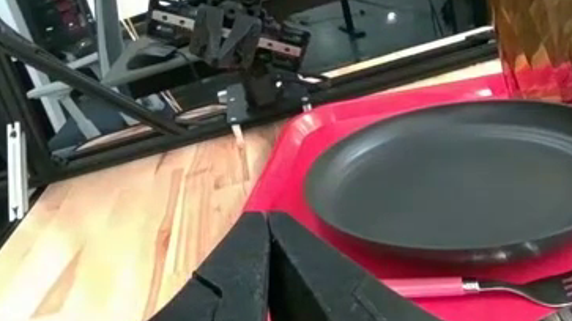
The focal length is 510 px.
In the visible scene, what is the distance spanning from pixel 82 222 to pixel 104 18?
64.32 inches

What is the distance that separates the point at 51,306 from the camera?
452mm

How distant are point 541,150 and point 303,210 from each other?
0.212 metres

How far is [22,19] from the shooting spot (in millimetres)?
3306

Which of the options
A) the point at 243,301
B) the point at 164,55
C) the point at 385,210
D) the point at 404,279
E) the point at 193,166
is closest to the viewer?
the point at 243,301

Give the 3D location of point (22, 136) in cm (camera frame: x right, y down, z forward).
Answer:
(-39.5, -3.6, 72.4)

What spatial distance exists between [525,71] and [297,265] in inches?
21.16

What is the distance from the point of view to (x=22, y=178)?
70.6 centimetres

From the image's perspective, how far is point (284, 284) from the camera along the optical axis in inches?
3.40

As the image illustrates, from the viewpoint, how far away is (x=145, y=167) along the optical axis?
0.727 metres

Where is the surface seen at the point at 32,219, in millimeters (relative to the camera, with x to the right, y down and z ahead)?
(-339, 79, 649)

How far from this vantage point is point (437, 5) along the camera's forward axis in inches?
135.76

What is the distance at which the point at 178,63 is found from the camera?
108.4cm

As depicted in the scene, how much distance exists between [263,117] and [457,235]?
40.9cm

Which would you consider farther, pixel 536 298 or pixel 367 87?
pixel 367 87

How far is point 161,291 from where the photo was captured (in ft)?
1.425

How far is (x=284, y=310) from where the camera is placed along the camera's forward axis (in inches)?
3.46

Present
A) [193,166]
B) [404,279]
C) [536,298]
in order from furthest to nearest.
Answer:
1. [193,166]
2. [404,279]
3. [536,298]

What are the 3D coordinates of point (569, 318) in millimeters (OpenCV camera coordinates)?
(150, 85, 297)

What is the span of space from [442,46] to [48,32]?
127.83 inches

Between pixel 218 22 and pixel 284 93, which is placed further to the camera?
pixel 284 93

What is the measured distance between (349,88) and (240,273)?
70.9 centimetres

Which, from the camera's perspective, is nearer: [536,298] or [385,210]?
[536,298]
